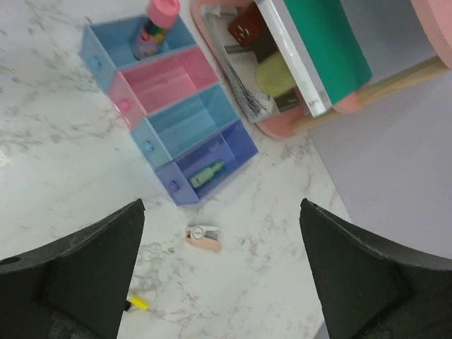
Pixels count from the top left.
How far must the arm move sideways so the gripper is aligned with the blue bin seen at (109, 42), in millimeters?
left by 185 mm
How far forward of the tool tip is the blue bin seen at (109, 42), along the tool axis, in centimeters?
approx. 37.1 cm
